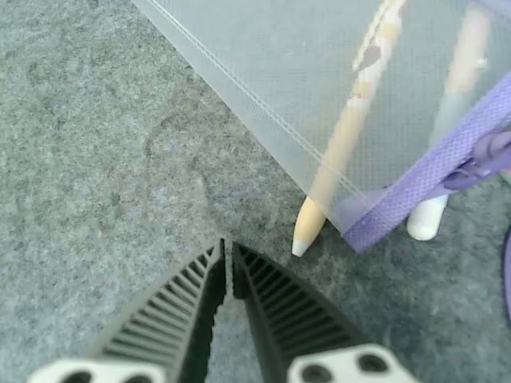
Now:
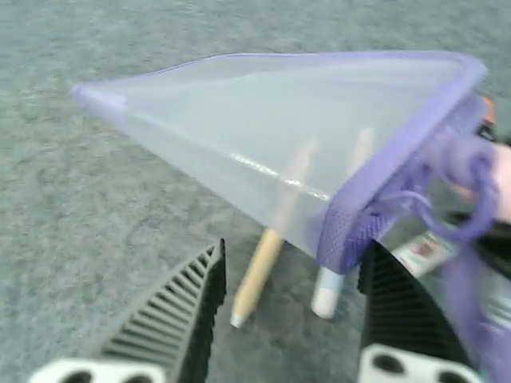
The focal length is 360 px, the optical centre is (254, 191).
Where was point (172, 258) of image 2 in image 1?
[207, 169]
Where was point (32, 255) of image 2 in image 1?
[34, 174]
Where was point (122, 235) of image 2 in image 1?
[140, 142]
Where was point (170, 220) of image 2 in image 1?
[201, 119]
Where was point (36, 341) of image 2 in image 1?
[51, 277]
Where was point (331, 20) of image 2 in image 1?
out of view
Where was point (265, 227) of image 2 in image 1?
[331, 121]
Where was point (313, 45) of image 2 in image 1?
out of view
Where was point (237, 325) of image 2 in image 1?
[299, 253]
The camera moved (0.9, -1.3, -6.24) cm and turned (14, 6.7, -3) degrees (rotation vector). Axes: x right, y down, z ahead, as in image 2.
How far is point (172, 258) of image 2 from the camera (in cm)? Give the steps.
Same point in image 1: (207, 169)
Lens distortion: small
Without the rotation = (207, 169) rotated by (-14, -6.7, 3) degrees = (161, 255)
Shift in x = 161 − 172 = -11 px
Pixels from centre = 161 − 254 = -93 px
Depth = (focal length × move right − pixels from centre × move ahead) / shift = (360 × 0.9 − (-93) × (-6.24)) / (-11) = (324 − 580.32) / (-11) = -256.32 / (-11) = 23.3 cm
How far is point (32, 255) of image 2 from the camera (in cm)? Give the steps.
Same point in image 1: (34, 174)
Lens distortion: small
Without the rotation = (34, 174) rotated by (-14, -6.7, 3) degrees = (-34, 251)
Shift in x = -34 − 32 = -66 px
Pixels from centre = -34 − 254 = -288 px
Depth = (focal length × move right − pixels from centre × move ahead) / shift = (360 × 0.9 − (-288) × (-6.24)) / (-66) = (324 − 1797.12) / (-66) = -1473.12 / (-66) = 22.3 cm
